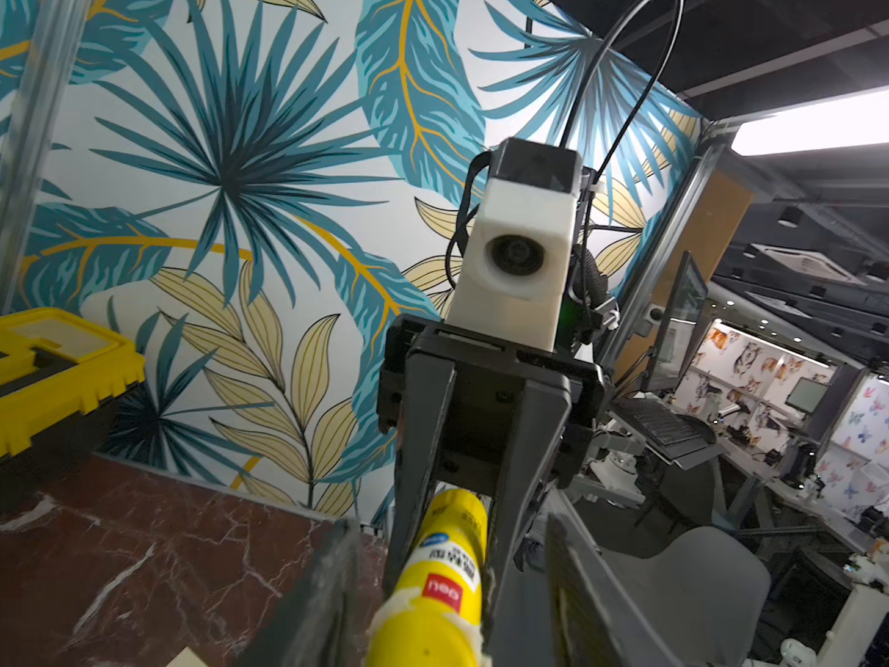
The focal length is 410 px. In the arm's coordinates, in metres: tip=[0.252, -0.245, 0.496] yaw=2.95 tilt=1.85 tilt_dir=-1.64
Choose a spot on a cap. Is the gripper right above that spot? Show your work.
Cap: pixel (422, 631)
Spot straight below the gripper: (415, 606)
Offset right in the image ≈ 0.002 m
Offset up in the image ≈ -0.005 m
Image right, in the arm's axes = (cos(yaw), sin(yaw)) = (cos(2.95), sin(2.95)) = (-0.982, 0.190)
Image up, in the arm's axes = (-sin(yaw), cos(yaw)) = (-0.190, -0.982)
Move = offset right · image right + offset up · image up = 0.002 · (-0.982, 0.190) + (-0.005) · (-0.190, -0.982) = (-0.001, 0.005) m
New position = tip + move = (0.252, -0.245) + (-0.001, 0.005) = (0.251, -0.240) m
Length of the move = √((-0.001)² + 0.005²) = 0.005 m
Lined up (within 0.02 m)? 0.005 < 0.02, so yes
